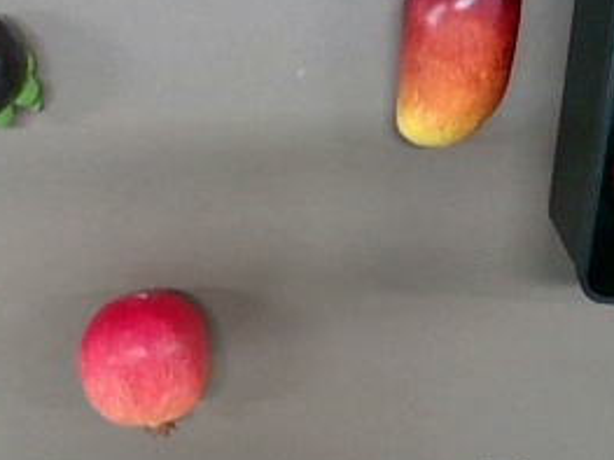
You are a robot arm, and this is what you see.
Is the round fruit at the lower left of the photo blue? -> No, it is pinkish red.
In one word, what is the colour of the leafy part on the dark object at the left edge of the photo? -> Green
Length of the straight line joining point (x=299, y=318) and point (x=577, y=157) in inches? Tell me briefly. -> roughly 7.8 inches
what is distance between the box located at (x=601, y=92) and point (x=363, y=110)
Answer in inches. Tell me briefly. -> Just about 5.8 inches.
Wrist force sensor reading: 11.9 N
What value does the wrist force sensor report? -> The wrist force sensor reports 11.9 N.
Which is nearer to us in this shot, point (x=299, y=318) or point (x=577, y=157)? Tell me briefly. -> point (x=577, y=157)
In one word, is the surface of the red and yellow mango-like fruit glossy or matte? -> Glossy
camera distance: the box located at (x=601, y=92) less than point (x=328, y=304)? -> yes
